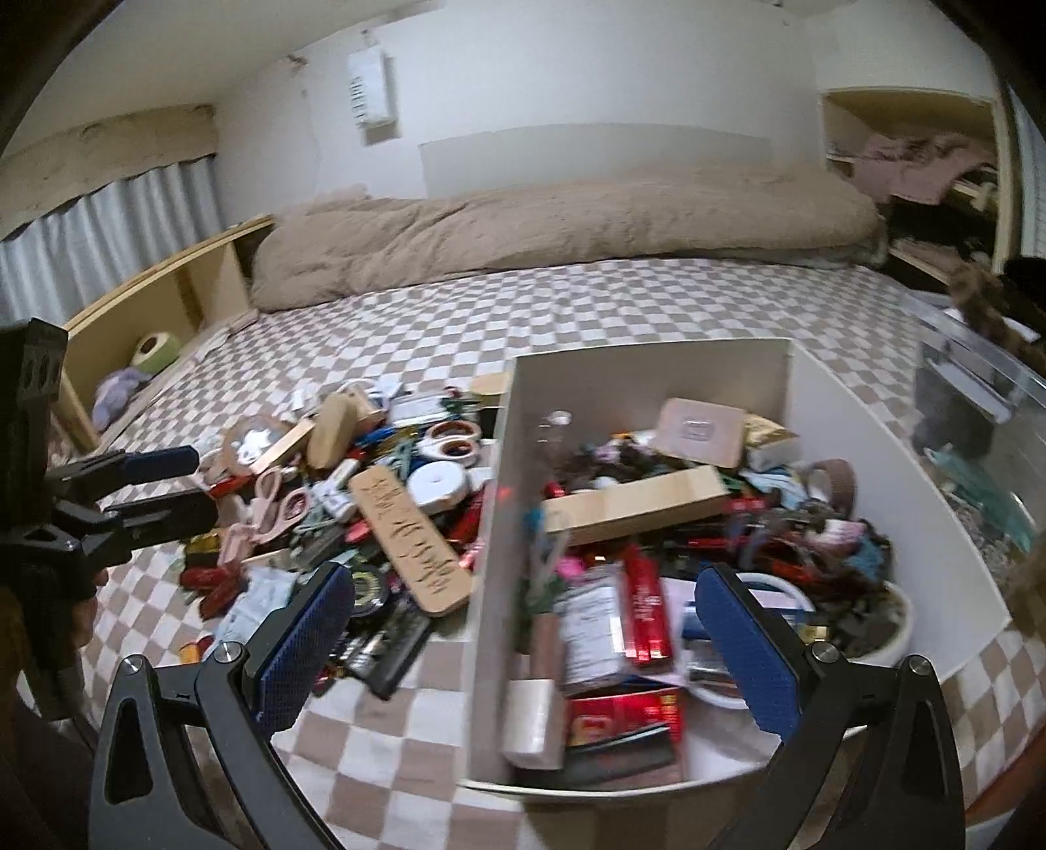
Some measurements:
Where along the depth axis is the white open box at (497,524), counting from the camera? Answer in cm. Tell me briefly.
I'd say 20.1 centimetres.
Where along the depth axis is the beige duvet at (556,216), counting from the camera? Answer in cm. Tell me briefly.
I'd say 88.2 centimetres.
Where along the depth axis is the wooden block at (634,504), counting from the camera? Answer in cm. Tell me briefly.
I'd say 25.5 centimetres.
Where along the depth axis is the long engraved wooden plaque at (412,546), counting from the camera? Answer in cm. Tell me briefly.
I'd say 29.4 centimetres.
